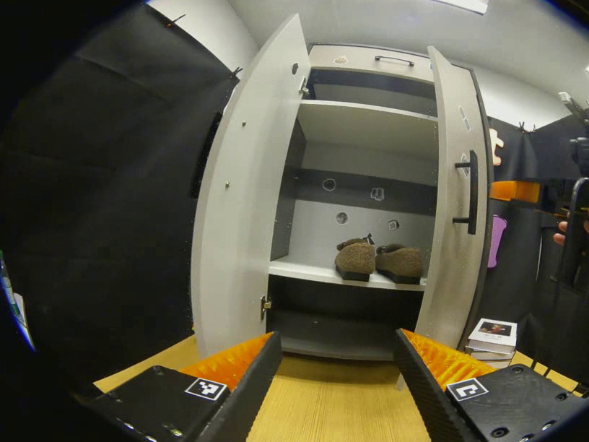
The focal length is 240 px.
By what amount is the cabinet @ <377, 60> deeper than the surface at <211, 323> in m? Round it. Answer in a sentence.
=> Depth difference is 0.25 m.
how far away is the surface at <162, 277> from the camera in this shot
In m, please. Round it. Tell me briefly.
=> About 0.91 m from the camera.
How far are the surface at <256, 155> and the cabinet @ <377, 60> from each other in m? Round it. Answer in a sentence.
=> The distance is about 0.56 m.
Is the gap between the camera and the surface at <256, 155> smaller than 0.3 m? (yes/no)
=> no
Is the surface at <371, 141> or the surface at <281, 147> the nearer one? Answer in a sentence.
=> The surface at <281, 147> is the nearer one.
